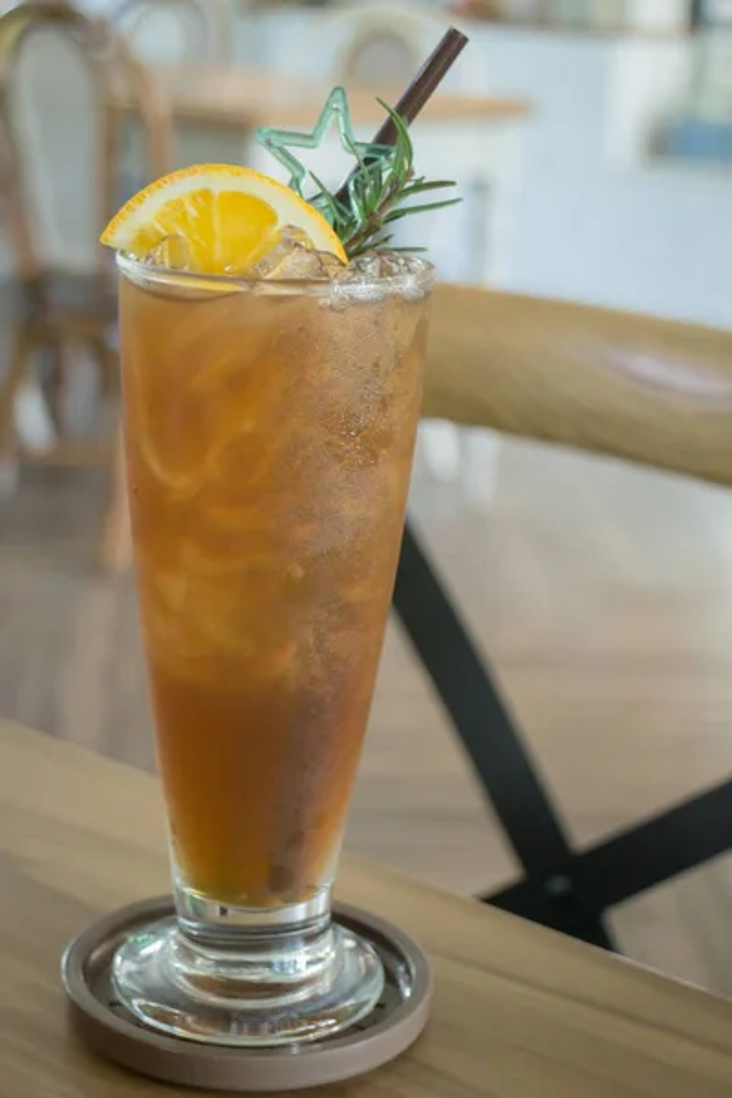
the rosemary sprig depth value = 27in
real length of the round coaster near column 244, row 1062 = 4in
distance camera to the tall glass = 27in
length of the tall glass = 8in
